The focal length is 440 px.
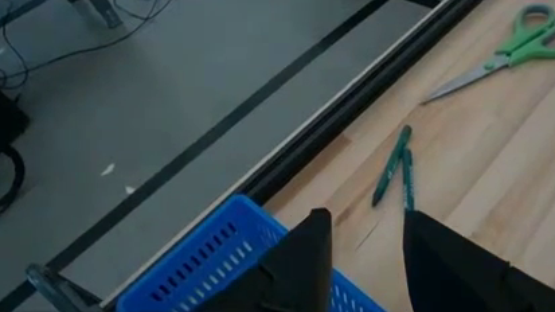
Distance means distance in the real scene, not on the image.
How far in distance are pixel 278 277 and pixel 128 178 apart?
5.764 ft

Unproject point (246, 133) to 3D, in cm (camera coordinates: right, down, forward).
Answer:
(-11.3, -8.4, 169.4)

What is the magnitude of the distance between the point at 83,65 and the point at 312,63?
4.063 feet

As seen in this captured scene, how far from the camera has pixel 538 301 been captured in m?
0.058

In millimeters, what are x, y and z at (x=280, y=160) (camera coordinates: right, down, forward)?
(3, 4, 395)

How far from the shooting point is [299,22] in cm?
206.9

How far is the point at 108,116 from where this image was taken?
202.4 centimetres

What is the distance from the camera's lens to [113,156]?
1841 millimetres

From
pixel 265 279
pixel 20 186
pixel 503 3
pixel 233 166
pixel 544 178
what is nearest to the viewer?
pixel 265 279

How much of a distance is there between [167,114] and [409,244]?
188.6cm

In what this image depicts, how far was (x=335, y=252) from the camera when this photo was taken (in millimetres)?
338

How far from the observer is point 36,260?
5.269ft

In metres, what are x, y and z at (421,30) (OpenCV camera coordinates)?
(0.152, -0.133, 0.445)

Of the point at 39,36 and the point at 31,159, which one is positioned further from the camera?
the point at 39,36

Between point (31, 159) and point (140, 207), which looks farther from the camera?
point (31, 159)

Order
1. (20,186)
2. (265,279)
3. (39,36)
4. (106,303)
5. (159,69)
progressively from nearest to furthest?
(265,279), (106,303), (20,186), (159,69), (39,36)

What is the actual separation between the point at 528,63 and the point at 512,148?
4.30 inches

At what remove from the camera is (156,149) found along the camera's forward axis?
1.790m

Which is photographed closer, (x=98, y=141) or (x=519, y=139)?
(x=519, y=139)

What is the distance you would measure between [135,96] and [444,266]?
6.928 feet

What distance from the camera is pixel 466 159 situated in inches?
13.88

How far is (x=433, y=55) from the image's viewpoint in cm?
44.3

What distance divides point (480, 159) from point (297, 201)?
0.525 ft
